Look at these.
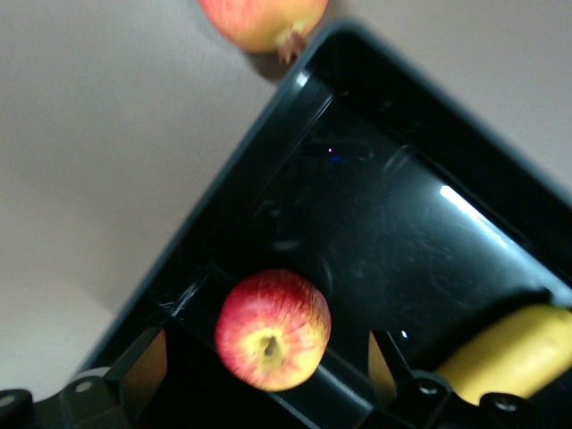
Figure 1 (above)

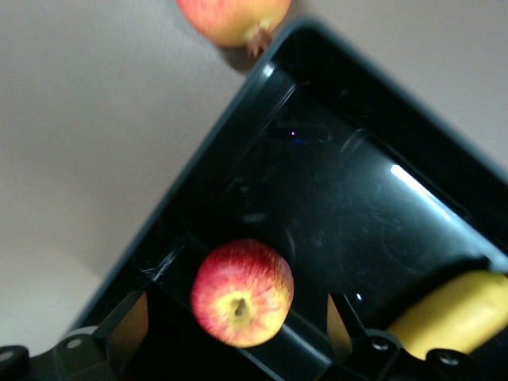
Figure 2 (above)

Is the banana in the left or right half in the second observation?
right
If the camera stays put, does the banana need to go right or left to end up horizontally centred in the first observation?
left
